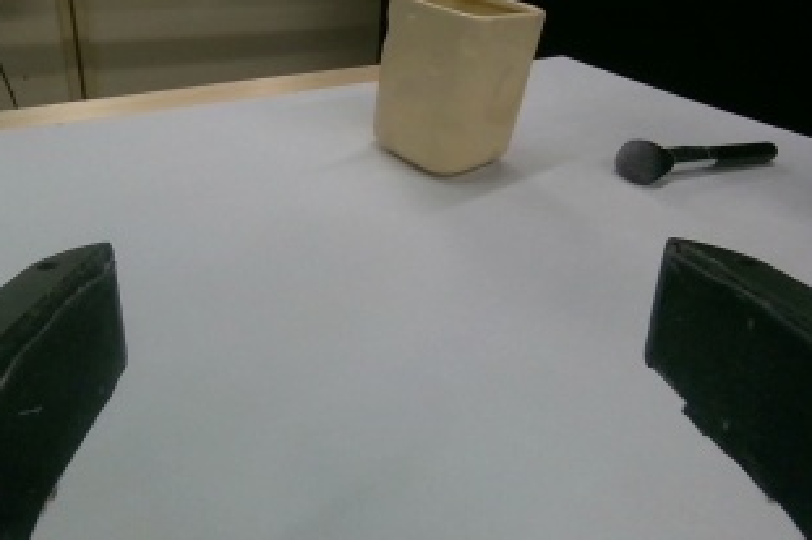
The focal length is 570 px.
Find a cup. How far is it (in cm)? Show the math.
Position in the image: (455, 76)
Endpoints: (380, 63), (520, 98)
Apparent span = sqrt((520 - 380)^2 + (98 - 63)^2) = 144 px
Physical span ≈ 9.6 cm
Depth = focal length * physical span / apparent span = 570 * 9.6 / 144 = 38.0 cm
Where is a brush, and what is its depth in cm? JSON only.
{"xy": [690, 157], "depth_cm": 42.2}
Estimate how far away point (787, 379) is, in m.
0.068
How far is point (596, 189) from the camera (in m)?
0.397
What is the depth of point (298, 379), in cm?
22.5
